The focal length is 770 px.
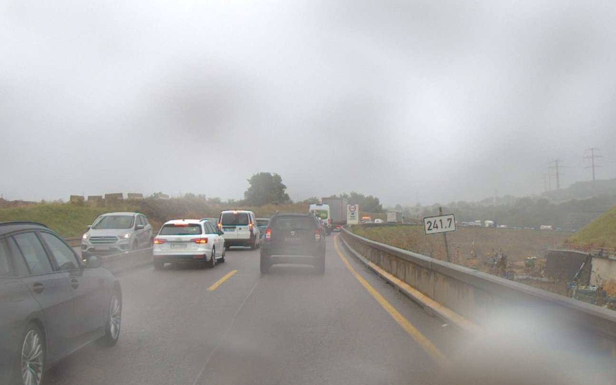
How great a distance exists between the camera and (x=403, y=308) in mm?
14132

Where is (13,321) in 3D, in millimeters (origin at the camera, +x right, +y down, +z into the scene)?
(-2203, 919, 5701)

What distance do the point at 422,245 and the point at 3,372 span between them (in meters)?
10.0

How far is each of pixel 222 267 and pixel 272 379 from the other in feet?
51.4

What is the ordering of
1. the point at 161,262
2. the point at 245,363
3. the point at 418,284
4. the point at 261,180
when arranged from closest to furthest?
1. the point at 245,363
2. the point at 418,284
3. the point at 261,180
4. the point at 161,262

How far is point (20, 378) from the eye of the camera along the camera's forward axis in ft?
17.6

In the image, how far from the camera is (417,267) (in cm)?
1419

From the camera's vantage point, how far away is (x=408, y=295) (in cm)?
1425

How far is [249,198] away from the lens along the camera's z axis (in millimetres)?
20401

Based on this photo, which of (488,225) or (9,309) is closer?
(9,309)

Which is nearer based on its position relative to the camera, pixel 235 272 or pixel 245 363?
pixel 245 363

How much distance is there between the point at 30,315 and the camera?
521 cm

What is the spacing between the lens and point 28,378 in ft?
16.6

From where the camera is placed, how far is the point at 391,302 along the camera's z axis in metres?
14.2

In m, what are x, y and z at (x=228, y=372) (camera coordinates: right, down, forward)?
(-0.79, 1.70, 7.55)

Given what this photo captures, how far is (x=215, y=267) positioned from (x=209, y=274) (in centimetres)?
193

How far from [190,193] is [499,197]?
1058 cm

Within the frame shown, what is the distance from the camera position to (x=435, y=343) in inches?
358

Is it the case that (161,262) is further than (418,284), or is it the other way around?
(161,262)

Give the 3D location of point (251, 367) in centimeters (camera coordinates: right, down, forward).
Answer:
(-58, 171, 781)

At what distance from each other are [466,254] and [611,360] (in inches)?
351

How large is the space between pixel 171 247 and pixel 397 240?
370 inches

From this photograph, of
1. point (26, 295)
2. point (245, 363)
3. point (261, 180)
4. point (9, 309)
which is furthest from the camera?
point (261, 180)
